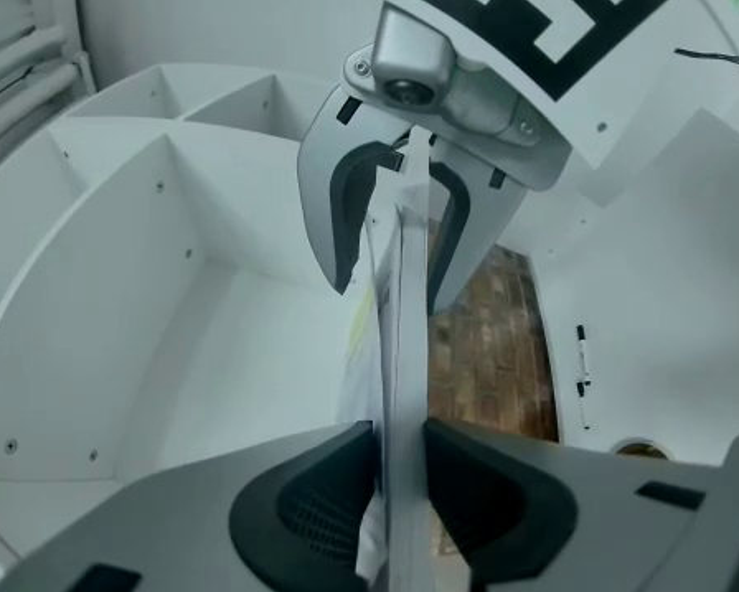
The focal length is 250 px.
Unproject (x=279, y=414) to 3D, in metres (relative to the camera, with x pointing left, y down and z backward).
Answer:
(0.129, 0.167, -0.328)

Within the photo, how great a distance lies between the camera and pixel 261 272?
427 millimetres

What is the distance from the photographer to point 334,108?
9.6 cm

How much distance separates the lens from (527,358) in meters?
0.545

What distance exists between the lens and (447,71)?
61 mm

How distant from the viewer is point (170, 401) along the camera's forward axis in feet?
0.967

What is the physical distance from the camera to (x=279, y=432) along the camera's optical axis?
31.5 centimetres

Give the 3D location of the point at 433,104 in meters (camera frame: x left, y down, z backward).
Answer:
(-0.022, -0.071, -0.077)

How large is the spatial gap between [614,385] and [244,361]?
0.691 meters

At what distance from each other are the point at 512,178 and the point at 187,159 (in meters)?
0.351

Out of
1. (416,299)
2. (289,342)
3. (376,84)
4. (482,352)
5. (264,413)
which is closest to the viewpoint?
(376,84)

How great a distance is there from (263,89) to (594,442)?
0.954 meters

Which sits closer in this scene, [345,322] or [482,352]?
[345,322]

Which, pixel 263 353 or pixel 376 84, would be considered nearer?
pixel 376 84

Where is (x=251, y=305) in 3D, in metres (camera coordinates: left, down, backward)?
(0.196, 0.016, -0.400)

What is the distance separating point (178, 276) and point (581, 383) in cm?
81.3

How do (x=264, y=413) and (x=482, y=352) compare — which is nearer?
(x=264, y=413)

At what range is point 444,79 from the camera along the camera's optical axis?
0.207ft

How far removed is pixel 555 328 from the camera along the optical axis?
503mm

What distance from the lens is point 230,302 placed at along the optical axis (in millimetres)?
393

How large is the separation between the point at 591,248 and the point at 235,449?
84.0 cm

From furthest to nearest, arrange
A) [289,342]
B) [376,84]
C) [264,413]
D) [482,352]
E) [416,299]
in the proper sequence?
1. [482,352]
2. [289,342]
3. [264,413]
4. [416,299]
5. [376,84]

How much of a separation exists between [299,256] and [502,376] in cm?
49.2
